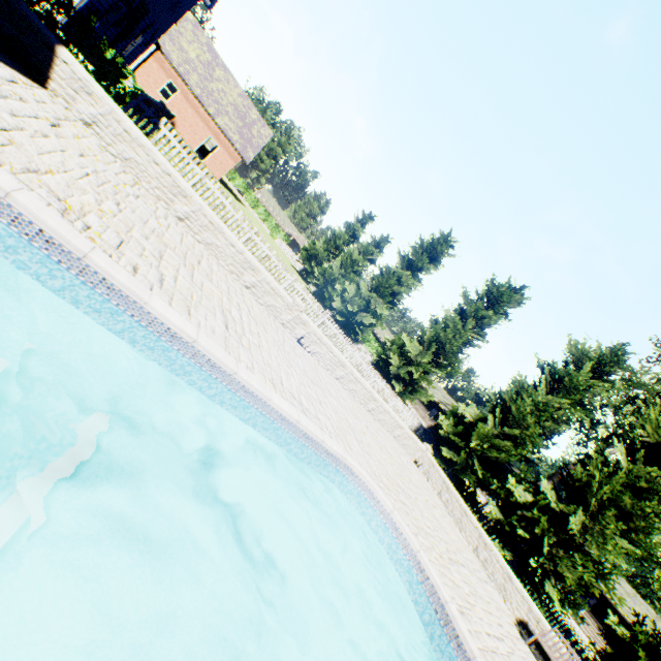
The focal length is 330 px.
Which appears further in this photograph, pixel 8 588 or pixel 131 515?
pixel 131 515

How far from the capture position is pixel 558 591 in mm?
12305

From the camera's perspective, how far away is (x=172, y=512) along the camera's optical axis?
571cm

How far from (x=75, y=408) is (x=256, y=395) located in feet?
8.51

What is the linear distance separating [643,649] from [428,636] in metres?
10.3

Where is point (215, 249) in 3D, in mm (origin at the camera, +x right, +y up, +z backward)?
(-3160, 2225, -9070)

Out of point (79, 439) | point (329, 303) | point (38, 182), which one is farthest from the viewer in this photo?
point (329, 303)

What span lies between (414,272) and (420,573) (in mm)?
25925

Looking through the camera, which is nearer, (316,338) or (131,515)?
(131,515)

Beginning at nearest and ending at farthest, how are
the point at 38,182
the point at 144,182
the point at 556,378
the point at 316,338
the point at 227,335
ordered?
the point at 38,182
the point at 227,335
the point at 144,182
the point at 316,338
the point at 556,378

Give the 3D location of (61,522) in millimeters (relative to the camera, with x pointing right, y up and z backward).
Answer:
(-3428, -2441, -4211)

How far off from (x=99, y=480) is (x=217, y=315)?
10.4 ft

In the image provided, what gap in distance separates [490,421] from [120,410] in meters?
17.3

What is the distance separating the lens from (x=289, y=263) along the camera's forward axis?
42438 millimetres

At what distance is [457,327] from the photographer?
67.4 feet

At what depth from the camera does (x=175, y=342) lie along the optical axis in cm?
479

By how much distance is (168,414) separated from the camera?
17.5ft

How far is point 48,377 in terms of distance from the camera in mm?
4492

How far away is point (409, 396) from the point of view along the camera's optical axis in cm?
2188

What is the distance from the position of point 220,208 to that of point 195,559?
34.1 feet

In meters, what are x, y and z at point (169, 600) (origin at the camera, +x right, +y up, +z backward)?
(-2.28, -3.84, -4.70)

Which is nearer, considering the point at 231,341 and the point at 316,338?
the point at 231,341

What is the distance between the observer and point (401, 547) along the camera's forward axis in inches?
289
